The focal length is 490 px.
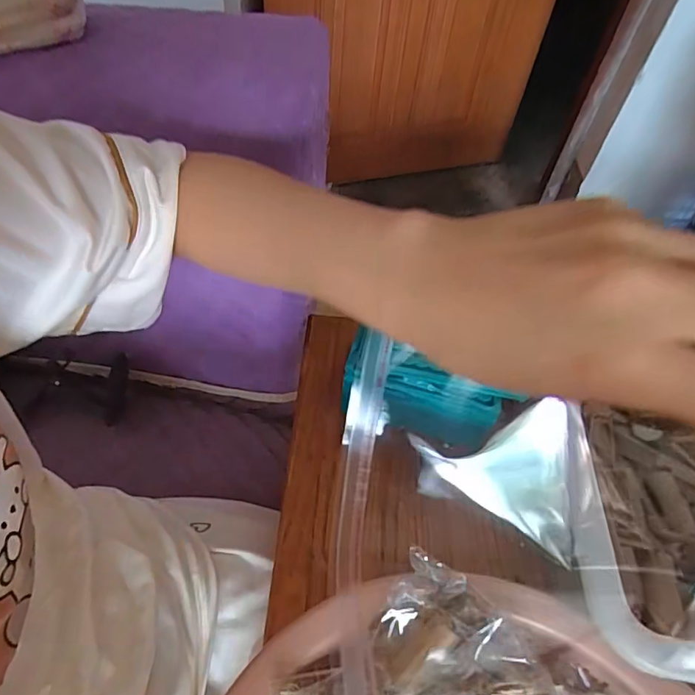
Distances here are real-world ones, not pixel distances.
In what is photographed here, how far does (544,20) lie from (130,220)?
4.483 feet

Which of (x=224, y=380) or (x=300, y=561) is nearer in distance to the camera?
(x=300, y=561)

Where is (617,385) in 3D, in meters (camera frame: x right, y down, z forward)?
(0.073, 0.010, 0.141)

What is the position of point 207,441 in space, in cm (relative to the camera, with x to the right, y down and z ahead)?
(-16.4, 10.8, 55.7)

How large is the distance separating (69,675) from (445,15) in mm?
1387

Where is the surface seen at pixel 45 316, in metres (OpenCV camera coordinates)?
(-0.168, -0.017, 0.257)

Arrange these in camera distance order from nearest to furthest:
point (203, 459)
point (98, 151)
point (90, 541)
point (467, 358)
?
point (467, 358) < point (98, 151) < point (90, 541) < point (203, 459)

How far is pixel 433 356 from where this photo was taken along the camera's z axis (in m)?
0.18

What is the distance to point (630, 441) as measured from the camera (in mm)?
428

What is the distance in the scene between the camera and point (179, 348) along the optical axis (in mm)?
544

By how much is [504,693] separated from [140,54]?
1.718 ft

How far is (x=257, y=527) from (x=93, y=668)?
178 mm

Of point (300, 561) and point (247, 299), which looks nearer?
point (300, 561)

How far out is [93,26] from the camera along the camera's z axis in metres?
0.42

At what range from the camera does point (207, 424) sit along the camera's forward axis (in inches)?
22.56

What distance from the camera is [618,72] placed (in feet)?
3.49

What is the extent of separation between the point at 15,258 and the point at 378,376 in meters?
0.19

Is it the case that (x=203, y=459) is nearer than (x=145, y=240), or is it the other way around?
(x=145, y=240)

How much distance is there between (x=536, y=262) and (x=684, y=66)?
1.15 metres

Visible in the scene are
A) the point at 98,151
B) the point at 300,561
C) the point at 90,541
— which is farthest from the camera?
the point at 300,561

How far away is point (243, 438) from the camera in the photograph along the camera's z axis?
1.861 ft

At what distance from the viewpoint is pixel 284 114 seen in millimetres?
401

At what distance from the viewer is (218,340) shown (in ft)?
1.75
